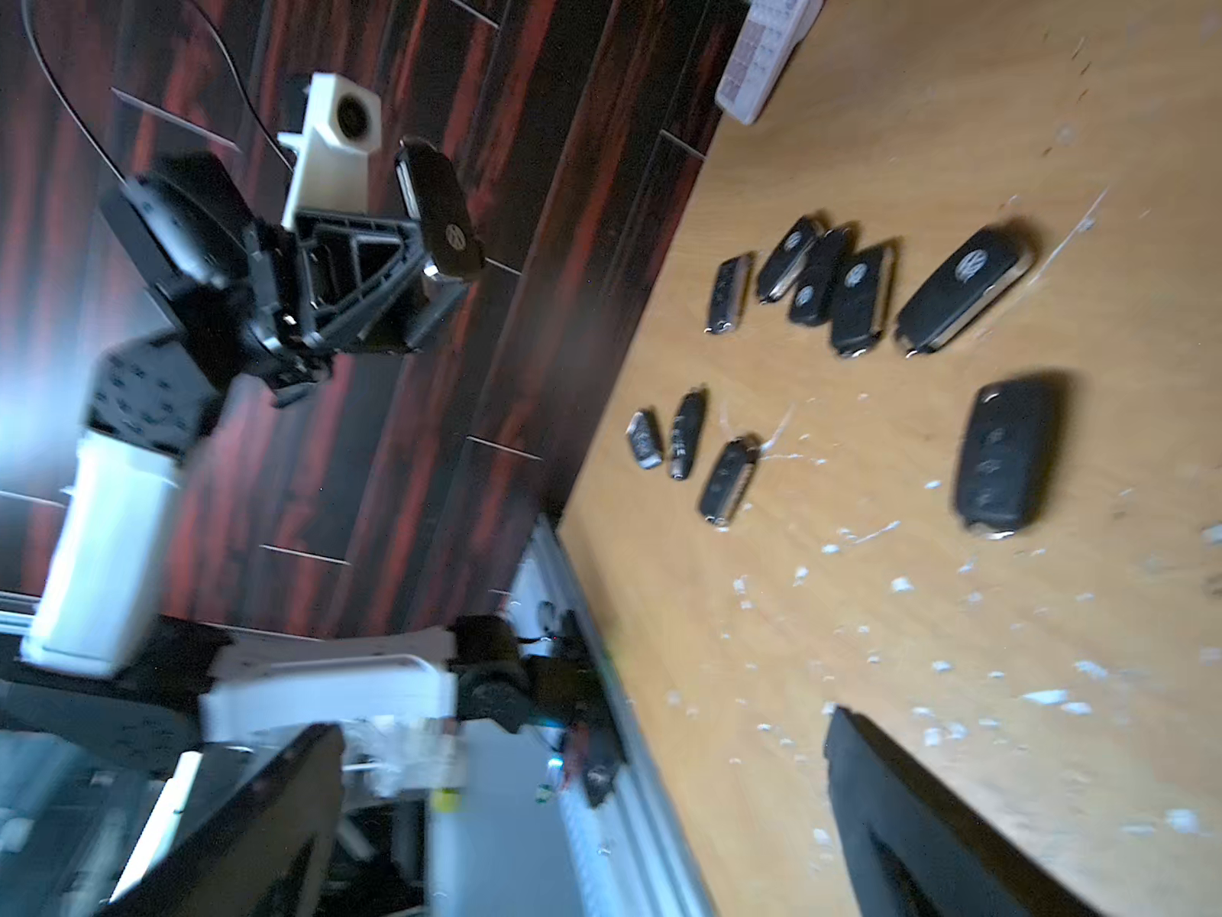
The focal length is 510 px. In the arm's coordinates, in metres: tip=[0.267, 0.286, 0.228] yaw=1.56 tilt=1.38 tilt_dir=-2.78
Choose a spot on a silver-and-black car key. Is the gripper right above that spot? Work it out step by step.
Silver-and-black car key: at (780, 269)
Going straight down, the gripper lands at: (1160, 827)
Gap right in the picture ≈ -0.035 m
Gap up in the picture ≈ 0.353 m
Picture right, in the arm's axes = (cos(yaw), sin(yaw)) = (cos(1.56), sin(1.56)) = (0.011, 1.000)
Picture up, in the arm's axes = (-sin(yaw), cos(yaw)) = (-1.000, 0.011)
Move = gap right * picture right + gap up * picture up = -0.035 * (0.011, 1.000) + 0.353 * (-1.000, 0.011) = (-0.353, -0.031) m
Goal = tip + move = (0.267, 0.286) + (-0.353, -0.031) = (-0.086, 0.255) m
Distance to move = sqrt((-0.353)^2 + (-0.031)^2) = 0.354 m
Lined up (within 0.02 m)? 0.354 >= 0.02, so no
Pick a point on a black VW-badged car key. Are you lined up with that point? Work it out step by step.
Black VW-badged car key: at (694, 406)
Going straight down, the gripper lands at: (1160, 827)
Gap right in the picture ≈ -0.159 m
Gap up in the picture ≈ 0.319 m
Picture right, in the arm's axes = (cos(yaw), sin(yaw)) = (cos(1.56), sin(1.56)) = (0.011, 1.000)
Picture up, in the arm's axes = (-sin(yaw), cos(yaw)) = (-1.000, 0.011)
Move = gap right * picture right + gap up * picture up = -0.159 * (0.011, 1.000) + 0.319 * (-1.000, 0.011) = (-0.321, -0.155) m
Goal = tip + move = (0.267, 0.286) + (-0.321, -0.155) = (-0.054, 0.131) m
Distance to move = sqrt((-0.321)^2 + (-0.155)^2) = 0.356 m
Lined up (within 0.02 m)? 0.356 >= 0.02, so no
